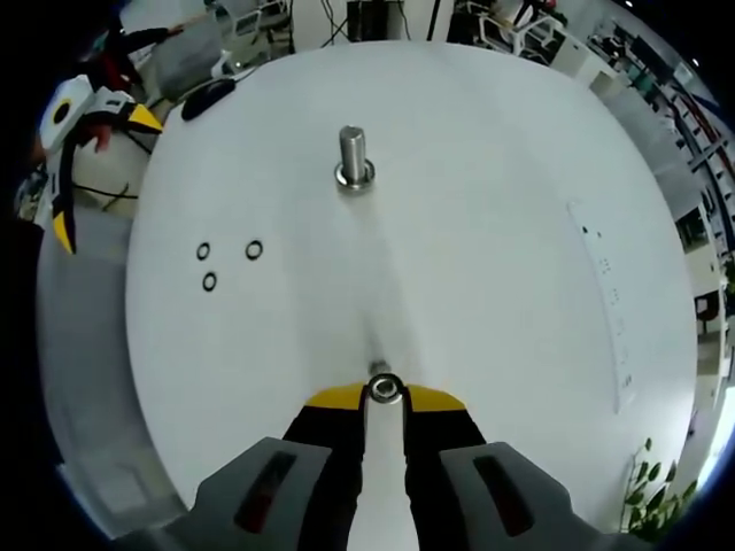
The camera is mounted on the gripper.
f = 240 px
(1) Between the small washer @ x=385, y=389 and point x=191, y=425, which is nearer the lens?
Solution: The small washer @ x=385, y=389
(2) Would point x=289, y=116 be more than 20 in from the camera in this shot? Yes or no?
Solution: No
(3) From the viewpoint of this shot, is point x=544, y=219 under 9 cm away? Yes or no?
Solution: No
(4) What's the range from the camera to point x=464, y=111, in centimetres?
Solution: About 25.4 cm
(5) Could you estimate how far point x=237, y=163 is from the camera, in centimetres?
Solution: About 22.6 cm
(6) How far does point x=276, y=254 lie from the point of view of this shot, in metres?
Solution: About 0.201 m
